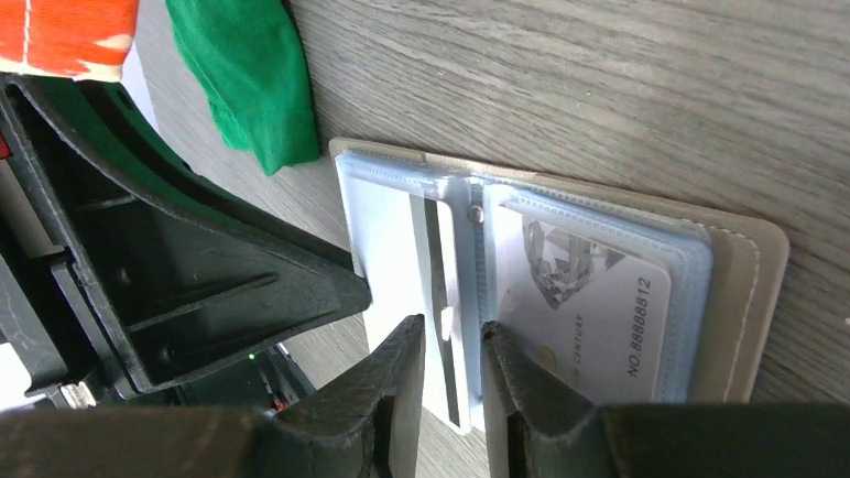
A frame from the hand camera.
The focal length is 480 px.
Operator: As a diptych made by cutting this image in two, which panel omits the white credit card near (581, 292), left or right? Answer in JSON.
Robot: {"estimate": "left"}
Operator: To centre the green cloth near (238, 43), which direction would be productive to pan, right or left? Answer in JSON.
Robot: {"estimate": "left"}
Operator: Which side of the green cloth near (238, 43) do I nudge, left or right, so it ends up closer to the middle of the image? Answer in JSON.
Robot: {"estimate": "left"}
